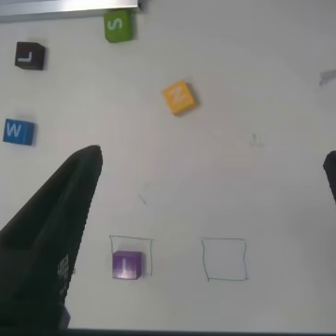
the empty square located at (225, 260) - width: 4.8 cm
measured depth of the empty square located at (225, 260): 34.5 cm
